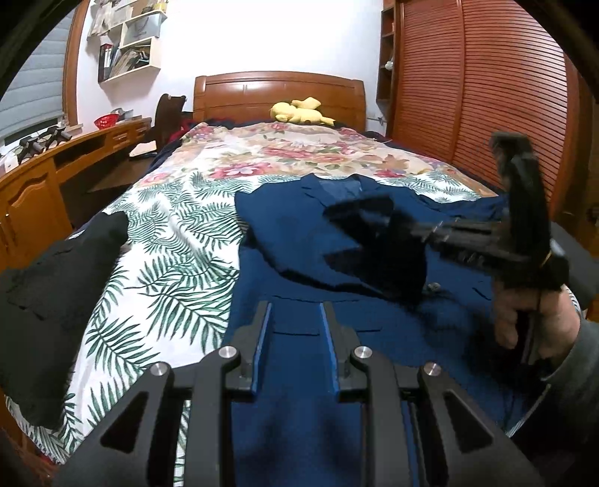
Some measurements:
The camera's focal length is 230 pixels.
Distance of the blue jacket @ (300,240) from the lens?
32.7 centimeters
Which would the camera see as farther away: the spot at (201,199) or the bed @ (180,225)?
The spot at (201,199)
camera to the spot at (412,375) distance pls
6.7 centimeters
From where the camera sits, does the spot at (388,84) lie nearer than the spot at (188,307)?
No
Roughly how far is the blue jacket @ (300,240) from the spot at (259,83) in the actual scene?
180.1 centimeters
What's the as-the-crow-flies distance from the spot at (412,375) to the bed @ (180,225)?
38.7 centimeters
How much distance separates the camera from the spot at (259,83)?
149.5 centimeters
